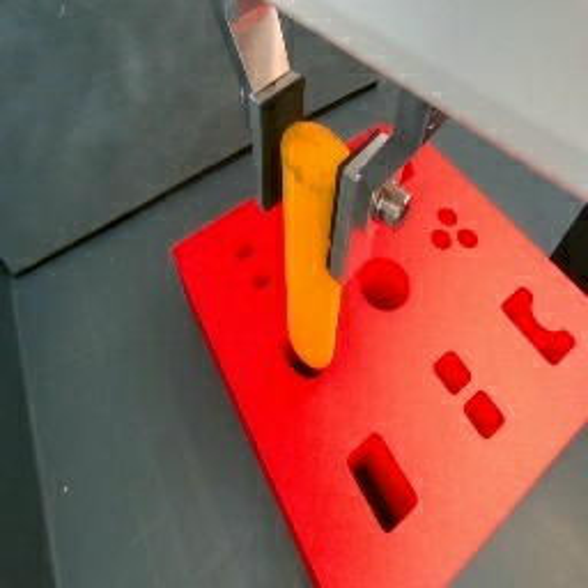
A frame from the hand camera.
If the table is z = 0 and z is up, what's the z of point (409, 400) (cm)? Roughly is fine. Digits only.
5
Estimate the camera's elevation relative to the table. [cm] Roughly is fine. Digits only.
25
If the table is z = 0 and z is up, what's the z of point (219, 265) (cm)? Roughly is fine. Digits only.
5
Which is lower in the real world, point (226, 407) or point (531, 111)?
point (226, 407)
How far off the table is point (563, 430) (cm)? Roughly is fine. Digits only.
5
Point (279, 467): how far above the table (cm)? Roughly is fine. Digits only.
5
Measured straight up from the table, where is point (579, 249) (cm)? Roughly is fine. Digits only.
3
